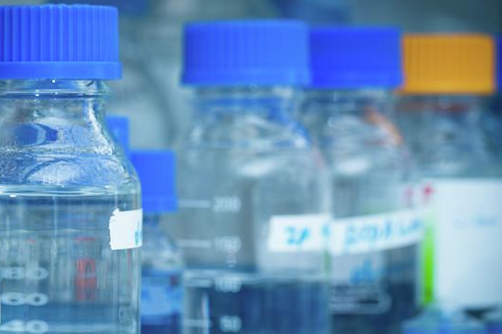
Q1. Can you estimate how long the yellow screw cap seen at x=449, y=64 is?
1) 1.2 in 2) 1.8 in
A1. 2) 1.8 in

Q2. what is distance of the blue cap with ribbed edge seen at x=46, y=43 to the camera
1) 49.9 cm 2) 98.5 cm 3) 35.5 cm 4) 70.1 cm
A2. 4) 70.1 cm

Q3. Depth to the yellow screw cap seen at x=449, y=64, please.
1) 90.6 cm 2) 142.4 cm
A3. 1) 90.6 cm

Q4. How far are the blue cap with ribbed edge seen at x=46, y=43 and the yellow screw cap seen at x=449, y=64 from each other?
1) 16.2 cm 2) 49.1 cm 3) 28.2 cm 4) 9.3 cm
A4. 3) 28.2 cm

